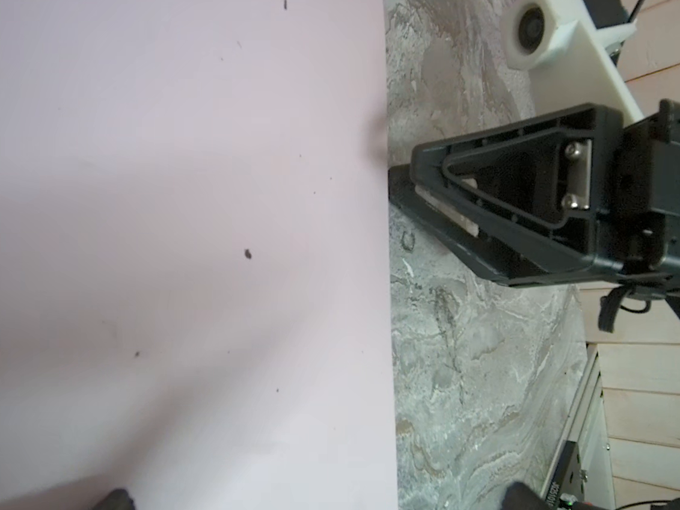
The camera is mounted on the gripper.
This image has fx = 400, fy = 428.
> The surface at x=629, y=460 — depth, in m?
around 0.629 m
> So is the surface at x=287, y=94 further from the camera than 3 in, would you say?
yes
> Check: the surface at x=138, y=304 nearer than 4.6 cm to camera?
no
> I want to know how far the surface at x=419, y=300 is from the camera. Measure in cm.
around 22.3 cm
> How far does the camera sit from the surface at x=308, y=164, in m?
around 0.153 m
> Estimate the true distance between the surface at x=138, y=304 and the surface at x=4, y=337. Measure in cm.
around 2.8 cm
